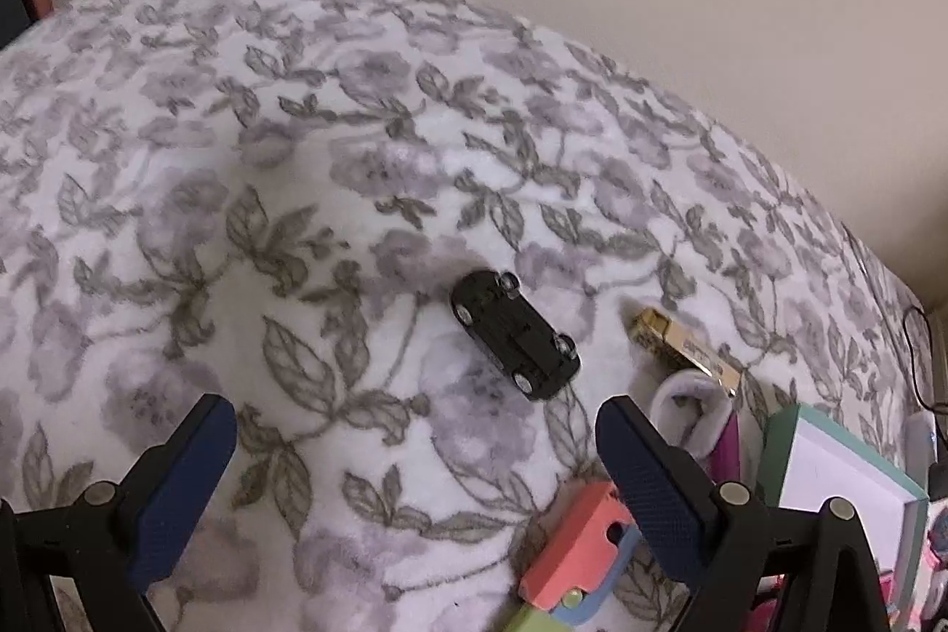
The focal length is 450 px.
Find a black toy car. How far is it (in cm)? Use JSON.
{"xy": [514, 333], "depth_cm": 21.1}
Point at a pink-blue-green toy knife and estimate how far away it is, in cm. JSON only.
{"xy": [568, 568], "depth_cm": 15.8}
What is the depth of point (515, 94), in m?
0.344
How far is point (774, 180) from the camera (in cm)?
34.8
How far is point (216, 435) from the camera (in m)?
0.099
